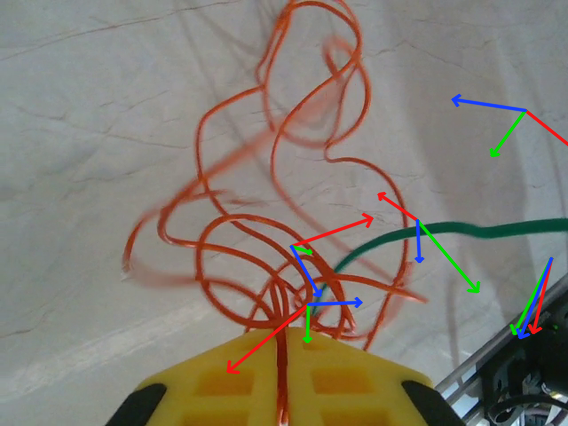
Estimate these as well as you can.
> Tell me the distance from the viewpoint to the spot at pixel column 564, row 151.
35.6 centimeters.
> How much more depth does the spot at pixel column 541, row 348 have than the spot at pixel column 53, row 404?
19.8 centimeters.
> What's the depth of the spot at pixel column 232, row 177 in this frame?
15.9 centimeters.
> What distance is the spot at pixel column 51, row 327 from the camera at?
12.5 centimeters.
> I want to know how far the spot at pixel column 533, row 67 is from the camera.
30.7 centimeters.
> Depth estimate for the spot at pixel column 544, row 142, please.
33.0 centimeters.
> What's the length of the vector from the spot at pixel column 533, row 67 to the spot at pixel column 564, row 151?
10.6 centimeters.
